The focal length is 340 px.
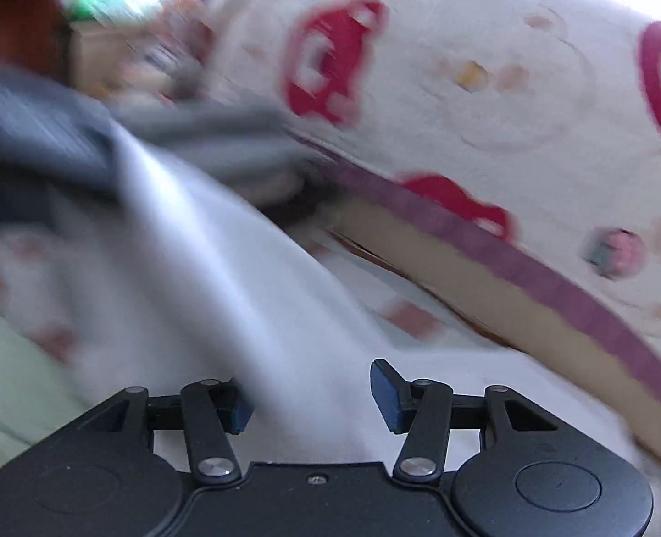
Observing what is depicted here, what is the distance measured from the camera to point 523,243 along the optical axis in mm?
406

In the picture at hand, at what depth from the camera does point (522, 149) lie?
37.2cm

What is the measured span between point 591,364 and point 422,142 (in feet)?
1.32

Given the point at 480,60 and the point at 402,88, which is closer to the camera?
the point at 480,60

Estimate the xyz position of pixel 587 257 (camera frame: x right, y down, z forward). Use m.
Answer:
(0.334, -0.021, 0.352)

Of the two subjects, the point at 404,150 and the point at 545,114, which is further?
the point at 404,150

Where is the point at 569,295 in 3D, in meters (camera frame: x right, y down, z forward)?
(0.324, 0.029, 0.378)

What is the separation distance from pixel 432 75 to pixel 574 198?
0.25m

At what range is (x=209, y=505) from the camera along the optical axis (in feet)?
0.15

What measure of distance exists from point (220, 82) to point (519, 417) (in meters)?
0.78

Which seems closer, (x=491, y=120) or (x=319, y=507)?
(x=319, y=507)

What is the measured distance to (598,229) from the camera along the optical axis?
334 mm

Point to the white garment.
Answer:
(211, 267)

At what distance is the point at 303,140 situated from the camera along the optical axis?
57.3 centimetres

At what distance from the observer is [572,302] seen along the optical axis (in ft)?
1.24

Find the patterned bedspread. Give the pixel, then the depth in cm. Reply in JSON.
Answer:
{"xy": [482, 124], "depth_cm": 39.5}

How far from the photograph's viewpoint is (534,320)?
418 millimetres

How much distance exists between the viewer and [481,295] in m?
0.46

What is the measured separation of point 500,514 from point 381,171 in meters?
0.50
